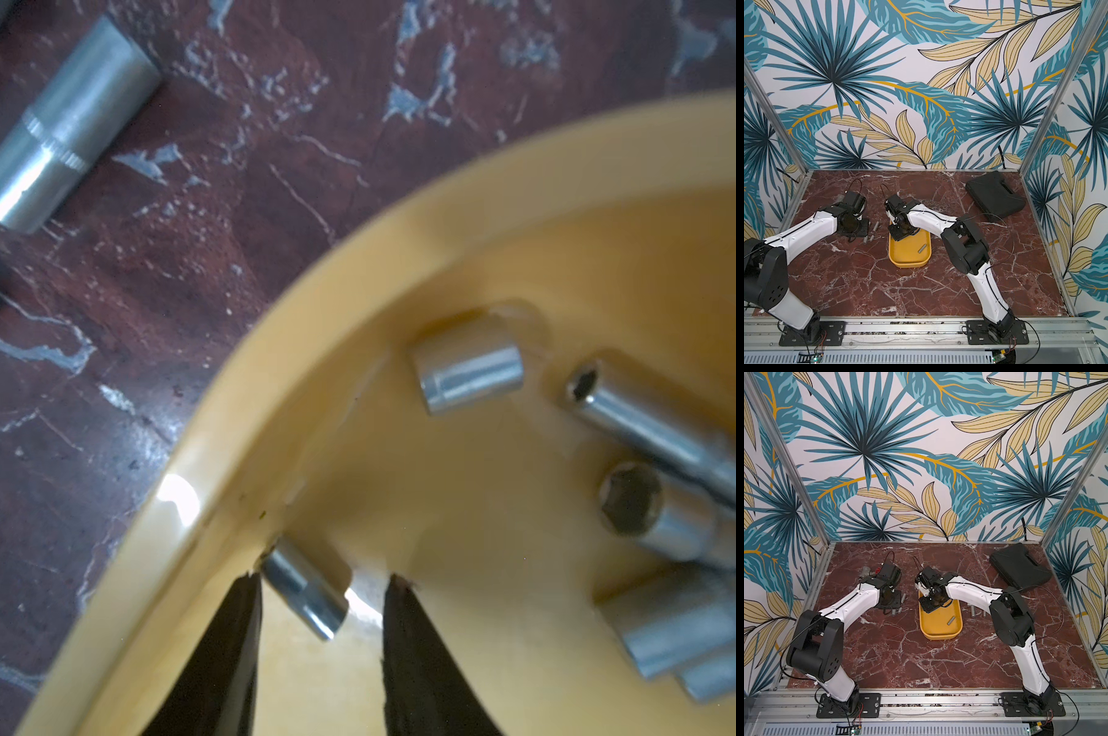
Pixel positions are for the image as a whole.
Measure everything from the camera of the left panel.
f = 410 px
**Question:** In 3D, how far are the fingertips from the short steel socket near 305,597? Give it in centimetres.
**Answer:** About 0.6 cm

